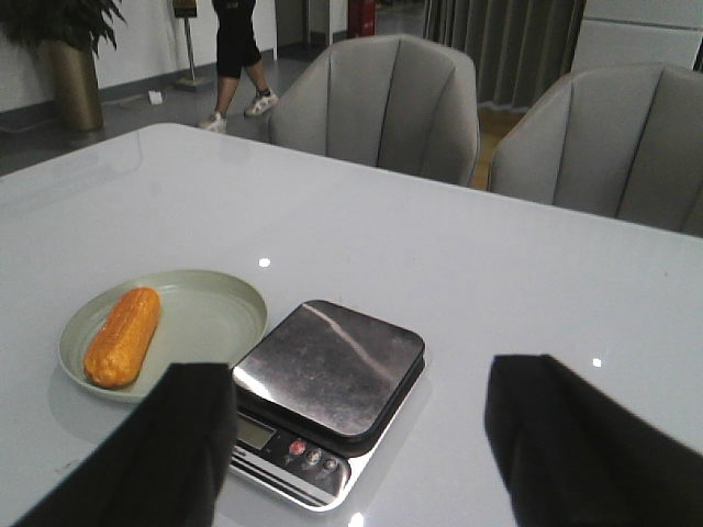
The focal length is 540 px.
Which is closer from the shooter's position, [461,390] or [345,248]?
[461,390]

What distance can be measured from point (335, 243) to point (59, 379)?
367 mm

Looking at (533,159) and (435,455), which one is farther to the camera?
(533,159)

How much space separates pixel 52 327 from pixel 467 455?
43.6 cm

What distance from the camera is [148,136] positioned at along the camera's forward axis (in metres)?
1.103

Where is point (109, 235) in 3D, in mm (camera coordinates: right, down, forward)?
(-329, -21, 748)

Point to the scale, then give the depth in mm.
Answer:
(319, 395), 440 mm

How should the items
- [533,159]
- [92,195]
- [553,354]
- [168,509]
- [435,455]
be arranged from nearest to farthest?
[168,509], [435,455], [553,354], [92,195], [533,159]

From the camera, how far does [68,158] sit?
0.987 meters

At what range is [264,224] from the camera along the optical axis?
2.569ft

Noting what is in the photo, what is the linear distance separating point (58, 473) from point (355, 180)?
63.6 centimetres

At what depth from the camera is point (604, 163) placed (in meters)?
1.055

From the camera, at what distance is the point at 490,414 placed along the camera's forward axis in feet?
0.360

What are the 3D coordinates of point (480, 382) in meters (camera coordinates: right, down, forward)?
(0.125, 0.124, 0.511)

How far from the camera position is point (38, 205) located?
0.821m

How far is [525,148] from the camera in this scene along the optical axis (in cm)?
105.5

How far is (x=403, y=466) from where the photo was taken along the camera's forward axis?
1.402ft
